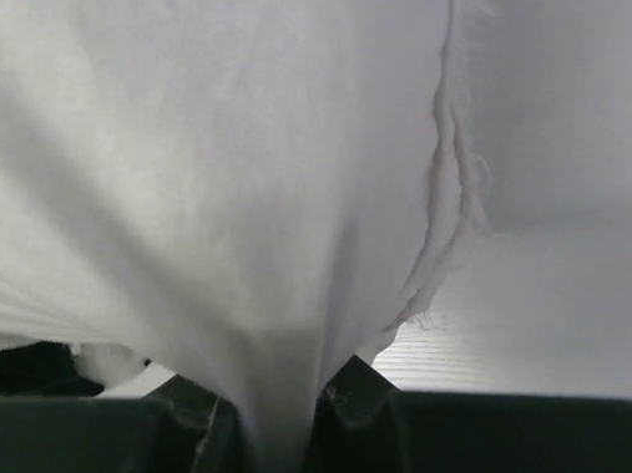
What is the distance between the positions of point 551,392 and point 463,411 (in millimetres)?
303

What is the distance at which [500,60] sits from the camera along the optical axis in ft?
0.91

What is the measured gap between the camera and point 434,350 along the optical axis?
31.2cm

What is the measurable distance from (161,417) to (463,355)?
0.30 m

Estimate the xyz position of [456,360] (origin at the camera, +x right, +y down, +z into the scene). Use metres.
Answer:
(0.090, 0.079, 0.310)

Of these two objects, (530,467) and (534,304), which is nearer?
(530,467)

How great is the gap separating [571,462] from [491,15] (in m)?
0.29

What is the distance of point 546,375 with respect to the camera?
29.6 cm

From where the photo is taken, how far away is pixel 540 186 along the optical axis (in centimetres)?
28.8

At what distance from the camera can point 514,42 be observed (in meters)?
0.28

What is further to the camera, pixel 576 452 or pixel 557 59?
pixel 557 59

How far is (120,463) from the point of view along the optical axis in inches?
1.14

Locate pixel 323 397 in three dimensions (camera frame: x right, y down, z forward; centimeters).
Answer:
(0.1, 2.6, 7.8)

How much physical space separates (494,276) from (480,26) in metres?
0.14

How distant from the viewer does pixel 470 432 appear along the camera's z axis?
0.03 metres

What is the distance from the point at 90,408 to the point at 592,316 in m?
0.31

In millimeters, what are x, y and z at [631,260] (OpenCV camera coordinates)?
(180, 14, 281)

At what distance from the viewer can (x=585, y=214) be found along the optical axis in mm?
285

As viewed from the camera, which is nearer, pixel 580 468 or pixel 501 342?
pixel 580 468

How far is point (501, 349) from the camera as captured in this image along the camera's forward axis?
0.30 metres

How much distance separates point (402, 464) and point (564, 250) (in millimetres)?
294
